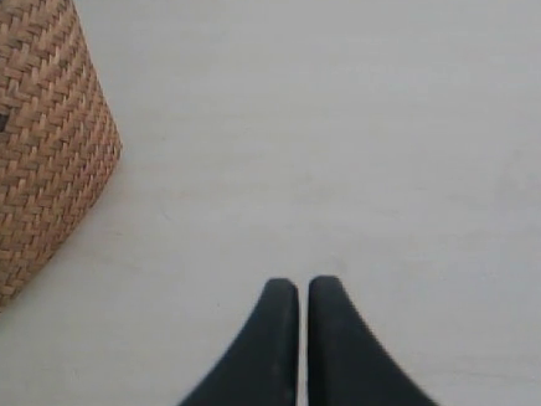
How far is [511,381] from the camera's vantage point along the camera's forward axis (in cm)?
28.8

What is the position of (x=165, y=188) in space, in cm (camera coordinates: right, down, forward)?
(-7.1, -1.0, 41.8)

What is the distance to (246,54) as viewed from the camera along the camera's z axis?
21.58 inches

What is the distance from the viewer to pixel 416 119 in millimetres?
447

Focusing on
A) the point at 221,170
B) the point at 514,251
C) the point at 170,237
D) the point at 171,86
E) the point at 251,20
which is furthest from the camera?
the point at 251,20

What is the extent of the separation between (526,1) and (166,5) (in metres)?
0.366

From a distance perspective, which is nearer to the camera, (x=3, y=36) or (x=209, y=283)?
(x=3, y=36)

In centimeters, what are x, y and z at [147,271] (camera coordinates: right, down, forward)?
(-7.1, 3.9, 36.4)

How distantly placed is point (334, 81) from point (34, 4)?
260 mm

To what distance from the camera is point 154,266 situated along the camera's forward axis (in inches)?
14.44

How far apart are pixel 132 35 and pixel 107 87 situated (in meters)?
0.097

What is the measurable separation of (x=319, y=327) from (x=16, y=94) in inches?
9.88

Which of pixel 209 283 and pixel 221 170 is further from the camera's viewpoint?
pixel 221 170

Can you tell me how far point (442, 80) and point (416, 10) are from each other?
13.0 centimetres

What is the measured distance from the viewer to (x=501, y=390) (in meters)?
0.286

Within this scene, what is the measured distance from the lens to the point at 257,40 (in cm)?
56.4

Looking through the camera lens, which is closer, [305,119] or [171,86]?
[305,119]

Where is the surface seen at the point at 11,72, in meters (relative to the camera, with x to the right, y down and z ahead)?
(-0.121, -0.062, 0.293)

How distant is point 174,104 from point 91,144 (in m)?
0.128

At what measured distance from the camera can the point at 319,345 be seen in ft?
0.303

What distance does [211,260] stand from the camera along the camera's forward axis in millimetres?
365

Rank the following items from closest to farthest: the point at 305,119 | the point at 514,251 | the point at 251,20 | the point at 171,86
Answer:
the point at 514,251, the point at 305,119, the point at 171,86, the point at 251,20

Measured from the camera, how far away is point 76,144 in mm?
357
